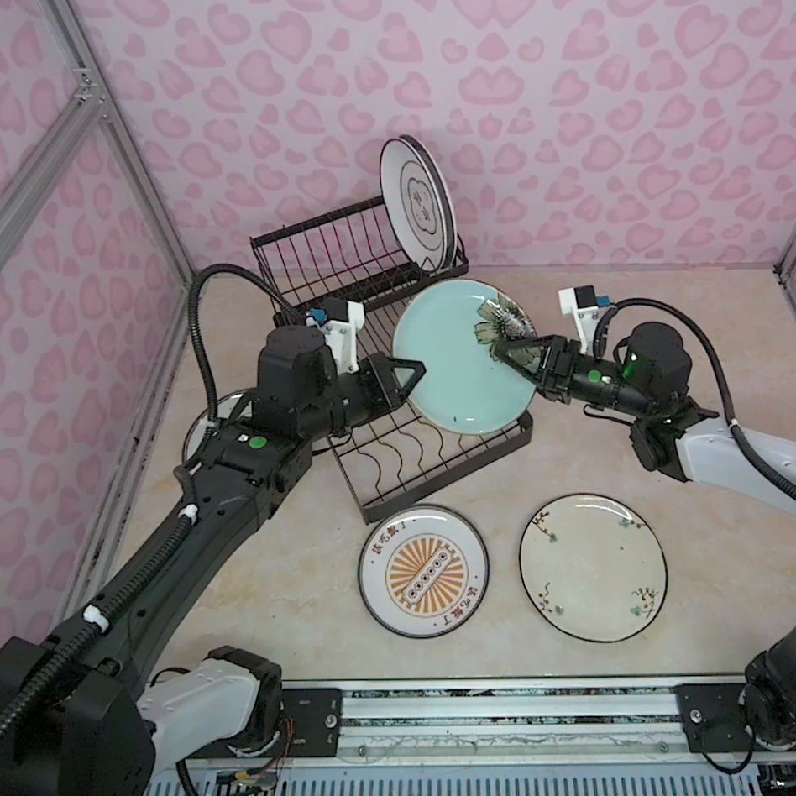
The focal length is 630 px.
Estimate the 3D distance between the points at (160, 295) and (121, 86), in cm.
38.9
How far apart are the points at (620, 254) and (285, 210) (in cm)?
65.1
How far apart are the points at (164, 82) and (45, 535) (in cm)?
67.9
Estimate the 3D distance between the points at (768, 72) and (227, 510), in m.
0.96
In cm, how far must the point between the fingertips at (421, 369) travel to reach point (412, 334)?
4.4
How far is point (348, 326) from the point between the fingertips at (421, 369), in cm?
11.3
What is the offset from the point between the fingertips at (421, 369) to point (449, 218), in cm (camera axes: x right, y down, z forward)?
3.5, -19.6, 5.3
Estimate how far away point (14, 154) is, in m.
0.81
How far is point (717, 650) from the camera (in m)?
0.81
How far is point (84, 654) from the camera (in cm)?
41.1
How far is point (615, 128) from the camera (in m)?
1.04
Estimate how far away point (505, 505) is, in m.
0.93
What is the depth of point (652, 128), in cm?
104.1
